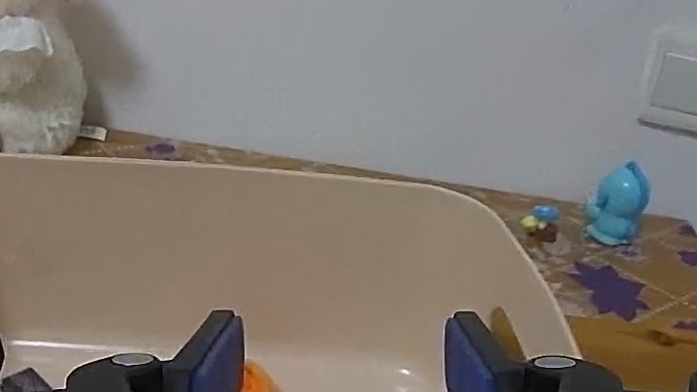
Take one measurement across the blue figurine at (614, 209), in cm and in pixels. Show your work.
Actual size: about 7.3 cm
Edge pixels: (603, 243), (632, 161)
Size in the image = sqrt((632 - 603)^2 + (243 - 161)^2) = 87 px
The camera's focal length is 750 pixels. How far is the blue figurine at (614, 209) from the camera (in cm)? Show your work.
Depth = focal length * actual size / size in the image = 750 * 7.3 / 87 = 62.9 cm
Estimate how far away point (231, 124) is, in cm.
69.5
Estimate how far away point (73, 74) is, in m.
0.629
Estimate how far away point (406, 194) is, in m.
0.391
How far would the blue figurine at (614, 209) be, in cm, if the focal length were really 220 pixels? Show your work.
Depth = focal length * actual size / size in the image = 220 * 7.3 / 87 = 18.5 cm
